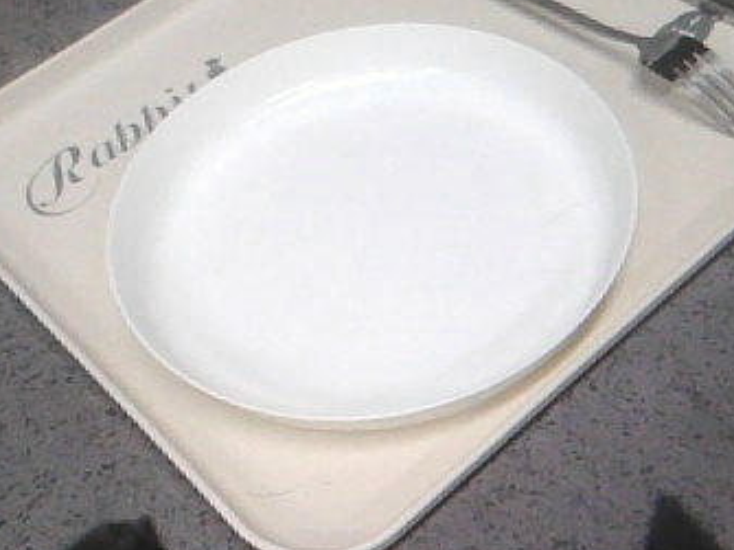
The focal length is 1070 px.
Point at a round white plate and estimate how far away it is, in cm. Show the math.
Position in the image: (384, 215)
Opposite edges: (110, 252), (633, 200)
Size in the image = √((633 − 110)² + (252 − 200)²) = 526 px
Real size ≈ 18.0 cm
Depth = focal length × real size ÷ size in the image = 1070 × 18.0 ÷ 526 = 36.6 cm
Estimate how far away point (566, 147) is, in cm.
38.8
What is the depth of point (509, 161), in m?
0.393
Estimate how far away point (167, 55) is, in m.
0.462
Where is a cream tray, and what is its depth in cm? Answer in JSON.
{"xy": [23, 172], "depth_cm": 43.1}
